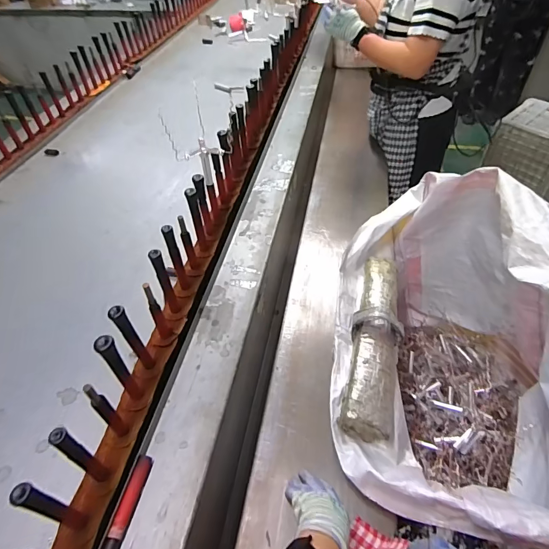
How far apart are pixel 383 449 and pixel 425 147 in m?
1.00

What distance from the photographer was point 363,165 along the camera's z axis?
4.236 ft

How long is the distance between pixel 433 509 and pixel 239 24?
6.683 feet

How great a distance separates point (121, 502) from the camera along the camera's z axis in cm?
48.5

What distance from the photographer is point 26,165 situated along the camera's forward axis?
40.37 inches

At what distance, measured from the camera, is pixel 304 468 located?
0.68m

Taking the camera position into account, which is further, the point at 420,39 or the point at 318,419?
the point at 420,39

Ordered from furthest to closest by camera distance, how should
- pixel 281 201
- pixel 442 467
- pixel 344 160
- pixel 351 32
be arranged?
pixel 344 160
pixel 351 32
pixel 442 467
pixel 281 201

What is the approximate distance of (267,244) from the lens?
0.79m

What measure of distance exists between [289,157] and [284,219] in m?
0.20

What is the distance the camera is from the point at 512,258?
74.7cm

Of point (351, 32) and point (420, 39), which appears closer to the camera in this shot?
point (420, 39)

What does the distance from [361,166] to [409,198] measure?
33.2 cm

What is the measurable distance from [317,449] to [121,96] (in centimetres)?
126.6

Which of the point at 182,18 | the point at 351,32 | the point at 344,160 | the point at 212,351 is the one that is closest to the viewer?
the point at 212,351

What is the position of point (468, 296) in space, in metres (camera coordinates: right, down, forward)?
(0.592, 0.064, 1.136)

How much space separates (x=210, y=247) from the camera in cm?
77.2

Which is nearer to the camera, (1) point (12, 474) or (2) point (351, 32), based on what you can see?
(1) point (12, 474)

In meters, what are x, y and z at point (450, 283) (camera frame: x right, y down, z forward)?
(0.547, 0.025, 1.156)

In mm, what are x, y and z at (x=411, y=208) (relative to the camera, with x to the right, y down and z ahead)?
(366, -178, 979)

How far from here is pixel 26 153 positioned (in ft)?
3.47

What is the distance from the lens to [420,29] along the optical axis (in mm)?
982

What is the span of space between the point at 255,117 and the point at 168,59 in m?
0.82
